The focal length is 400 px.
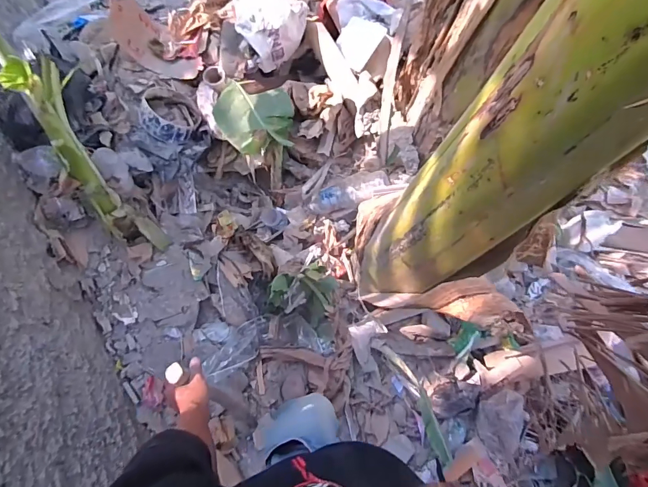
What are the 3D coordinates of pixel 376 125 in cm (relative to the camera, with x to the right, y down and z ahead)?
(17.8, -39.6, 134.6)

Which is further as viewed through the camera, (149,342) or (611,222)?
(611,222)

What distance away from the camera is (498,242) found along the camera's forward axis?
2.684 ft

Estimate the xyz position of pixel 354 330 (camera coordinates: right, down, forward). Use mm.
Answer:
(98, 282, 1301)

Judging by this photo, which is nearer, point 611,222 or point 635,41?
point 635,41

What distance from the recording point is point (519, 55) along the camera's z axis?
0.54m

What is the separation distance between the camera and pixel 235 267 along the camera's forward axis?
4.672 ft

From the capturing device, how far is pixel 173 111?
52.00 inches

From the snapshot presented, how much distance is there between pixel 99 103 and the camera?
49.55 inches

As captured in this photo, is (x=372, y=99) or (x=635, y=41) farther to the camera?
(x=372, y=99)

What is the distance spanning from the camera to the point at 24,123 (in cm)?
116.8

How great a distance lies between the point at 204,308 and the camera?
1.43 metres

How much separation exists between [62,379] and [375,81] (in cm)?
128.2

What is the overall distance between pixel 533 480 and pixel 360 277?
88.1 cm

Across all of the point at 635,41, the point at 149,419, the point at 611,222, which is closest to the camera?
the point at 635,41

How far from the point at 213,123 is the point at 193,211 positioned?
0.31 metres

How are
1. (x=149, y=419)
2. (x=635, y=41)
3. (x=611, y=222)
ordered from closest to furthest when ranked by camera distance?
1. (x=635, y=41)
2. (x=149, y=419)
3. (x=611, y=222)

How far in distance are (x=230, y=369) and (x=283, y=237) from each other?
49.1 cm

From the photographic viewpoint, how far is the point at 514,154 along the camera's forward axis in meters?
0.59

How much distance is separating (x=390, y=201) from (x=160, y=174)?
0.72 metres

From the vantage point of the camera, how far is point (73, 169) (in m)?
0.99

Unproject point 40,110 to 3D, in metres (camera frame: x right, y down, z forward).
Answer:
(-0.584, -0.272, 0.820)

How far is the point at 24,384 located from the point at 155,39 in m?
1.10
